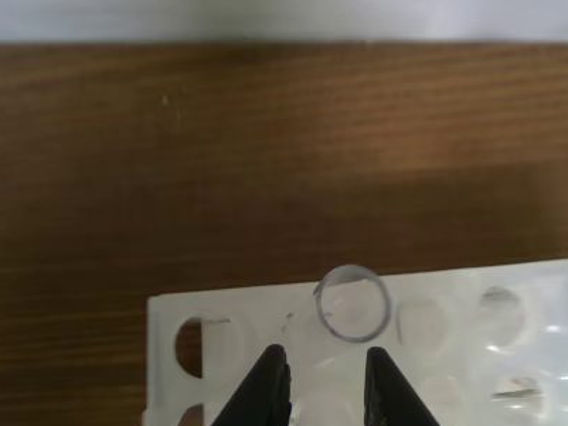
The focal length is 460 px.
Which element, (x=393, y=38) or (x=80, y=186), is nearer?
(x=80, y=186)

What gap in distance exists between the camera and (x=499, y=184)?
237mm

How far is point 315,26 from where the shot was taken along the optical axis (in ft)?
0.830

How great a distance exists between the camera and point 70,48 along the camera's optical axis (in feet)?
0.855

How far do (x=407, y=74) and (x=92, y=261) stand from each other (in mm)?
193

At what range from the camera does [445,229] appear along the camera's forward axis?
0.230 metres

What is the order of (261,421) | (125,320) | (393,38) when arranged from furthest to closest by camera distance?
1. (393,38)
2. (125,320)
3. (261,421)

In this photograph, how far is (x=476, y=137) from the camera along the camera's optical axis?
0.244 metres

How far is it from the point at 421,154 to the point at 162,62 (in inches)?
5.93

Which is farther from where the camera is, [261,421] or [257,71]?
[257,71]

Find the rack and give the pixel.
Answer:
[520,360]

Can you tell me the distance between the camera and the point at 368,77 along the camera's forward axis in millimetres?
254

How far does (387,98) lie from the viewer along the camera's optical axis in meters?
0.251

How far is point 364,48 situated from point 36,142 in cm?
18.3

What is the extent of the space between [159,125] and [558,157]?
218mm

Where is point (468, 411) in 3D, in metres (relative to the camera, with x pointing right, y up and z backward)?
(0.051, -0.054, -0.122)

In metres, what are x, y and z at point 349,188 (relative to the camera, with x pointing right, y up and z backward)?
(0.034, 0.013, -0.236)

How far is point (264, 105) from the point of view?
0.250 m
